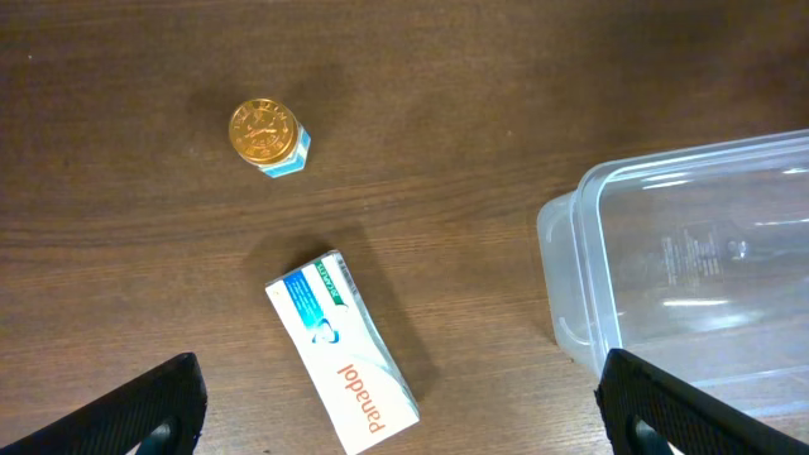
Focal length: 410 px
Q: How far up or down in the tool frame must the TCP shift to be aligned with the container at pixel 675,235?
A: 6.4 centimetres down
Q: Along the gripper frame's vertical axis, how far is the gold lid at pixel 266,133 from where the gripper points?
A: 1.6 centimetres up
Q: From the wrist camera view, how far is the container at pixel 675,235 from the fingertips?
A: 28.5 centimetres
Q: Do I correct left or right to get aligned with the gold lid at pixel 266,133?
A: left
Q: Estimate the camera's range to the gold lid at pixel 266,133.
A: 24.2 centimetres
